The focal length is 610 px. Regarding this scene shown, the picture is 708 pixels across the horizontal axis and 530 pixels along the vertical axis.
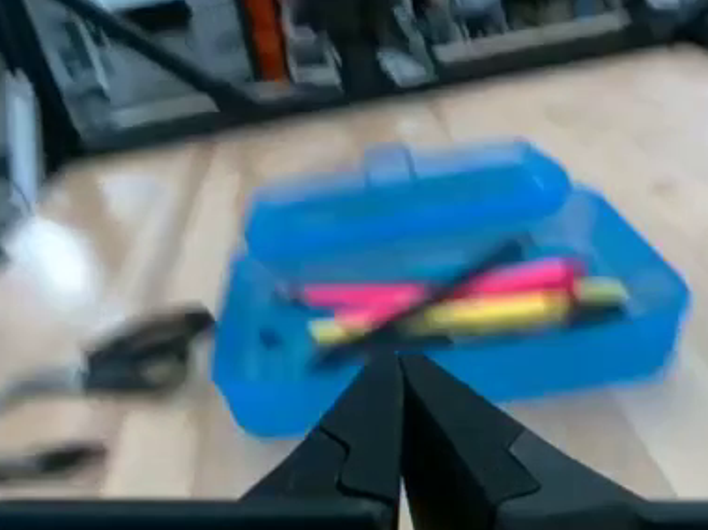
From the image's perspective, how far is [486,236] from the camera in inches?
14.95

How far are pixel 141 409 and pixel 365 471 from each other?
0.28m

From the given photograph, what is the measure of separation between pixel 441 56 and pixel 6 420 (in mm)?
597

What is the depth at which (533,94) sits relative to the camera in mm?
617

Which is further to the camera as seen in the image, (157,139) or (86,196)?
(157,139)

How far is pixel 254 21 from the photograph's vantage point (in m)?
2.33

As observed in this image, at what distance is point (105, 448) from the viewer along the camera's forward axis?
11.63 inches

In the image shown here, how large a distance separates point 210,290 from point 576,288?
0.23 m

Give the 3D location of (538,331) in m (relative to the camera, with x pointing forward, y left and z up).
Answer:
(0.311, -0.094, -0.034)

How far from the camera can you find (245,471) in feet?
0.89

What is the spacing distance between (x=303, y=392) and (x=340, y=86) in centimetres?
49.7

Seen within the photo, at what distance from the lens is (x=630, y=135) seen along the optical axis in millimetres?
497

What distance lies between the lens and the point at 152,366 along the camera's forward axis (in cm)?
34.1

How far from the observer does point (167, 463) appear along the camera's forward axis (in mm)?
281

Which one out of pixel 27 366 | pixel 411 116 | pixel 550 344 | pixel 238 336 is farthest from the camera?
pixel 411 116

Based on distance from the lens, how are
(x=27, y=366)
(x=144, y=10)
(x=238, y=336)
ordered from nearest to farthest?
(x=238, y=336) < (x=27, y=366) < (x=144, y=10)

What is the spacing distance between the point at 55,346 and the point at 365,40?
17.96 inches

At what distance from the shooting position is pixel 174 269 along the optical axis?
0.44 metres

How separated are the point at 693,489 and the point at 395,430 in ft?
0.67

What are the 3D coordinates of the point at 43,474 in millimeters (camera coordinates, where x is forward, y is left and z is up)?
(286, 150, -102)

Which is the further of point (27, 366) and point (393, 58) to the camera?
point (393, 58)

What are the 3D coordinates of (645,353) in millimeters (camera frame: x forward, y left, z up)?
(266, -127, -39)

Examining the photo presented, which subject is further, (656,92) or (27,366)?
(656,92)
